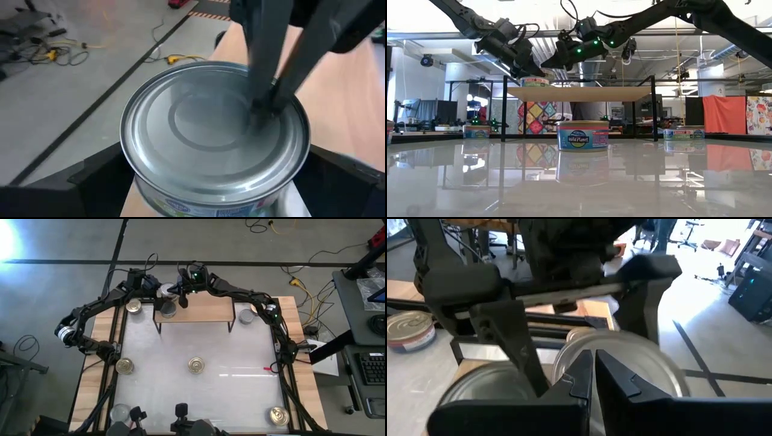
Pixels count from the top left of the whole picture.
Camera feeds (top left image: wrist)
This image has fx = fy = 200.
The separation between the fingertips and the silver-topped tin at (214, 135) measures 2.5 cm.
